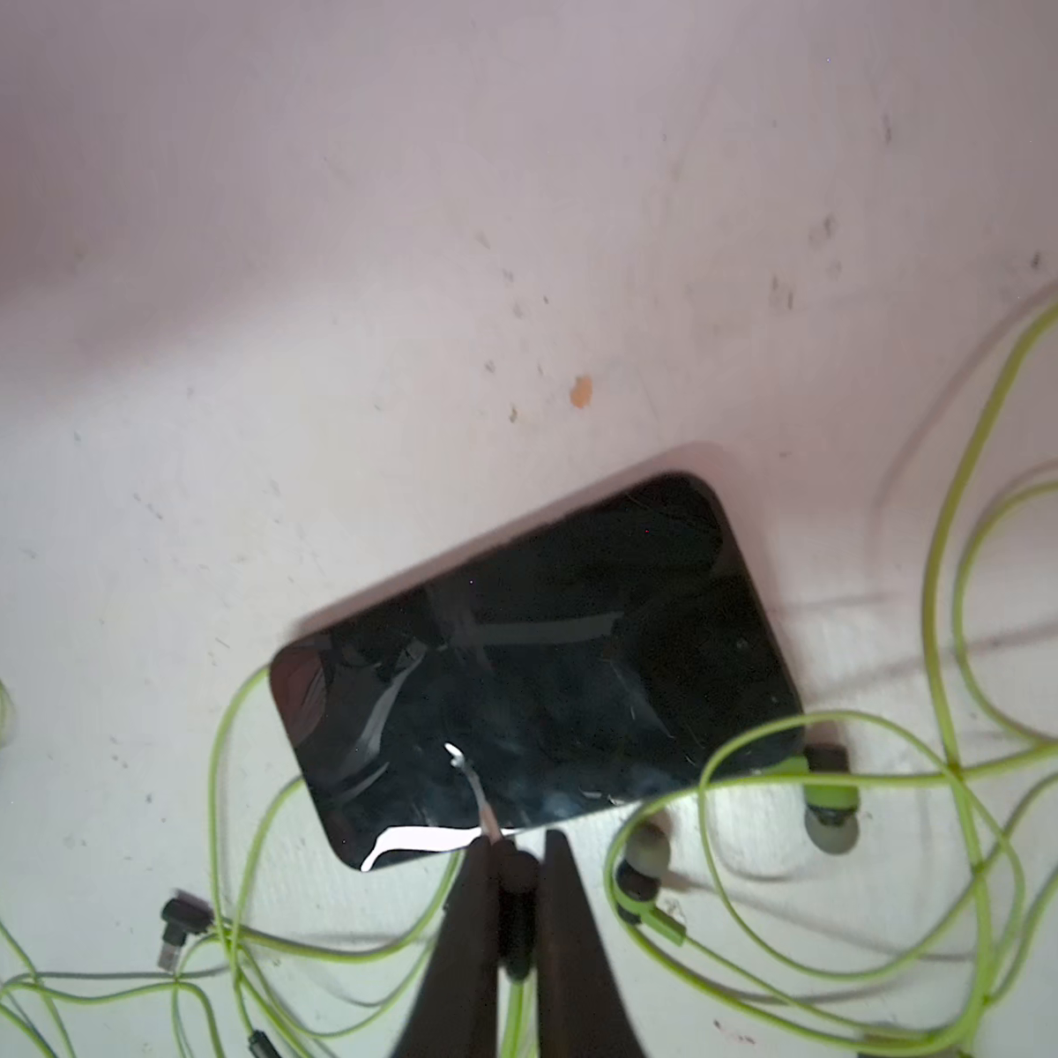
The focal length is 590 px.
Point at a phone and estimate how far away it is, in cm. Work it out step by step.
Location: (585, 659)
Edge pixels: (478, 556), (582, 814)
Apparent size = √((582 − 478)² + (814 − 556)²) = 278 px
True size ≈ 7.5 cm
Depth = focal length × true size / apparent size = 590 × 7.5 / 278 = 15.9 cm
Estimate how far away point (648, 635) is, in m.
0.16
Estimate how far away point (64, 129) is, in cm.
20.2
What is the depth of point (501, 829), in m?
0.18
